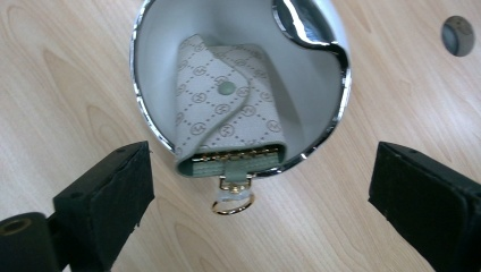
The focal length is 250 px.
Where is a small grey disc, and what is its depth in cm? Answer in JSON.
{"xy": [457, 35], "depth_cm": 29.0}
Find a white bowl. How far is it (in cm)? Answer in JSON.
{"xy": [317, 73], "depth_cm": 14.3}
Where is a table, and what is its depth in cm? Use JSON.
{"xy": [68, 68], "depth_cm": 20.5}
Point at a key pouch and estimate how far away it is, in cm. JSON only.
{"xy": [227, 121], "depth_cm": 14.0}
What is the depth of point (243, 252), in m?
0.229
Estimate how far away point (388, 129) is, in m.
0.265
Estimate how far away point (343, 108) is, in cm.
13.7
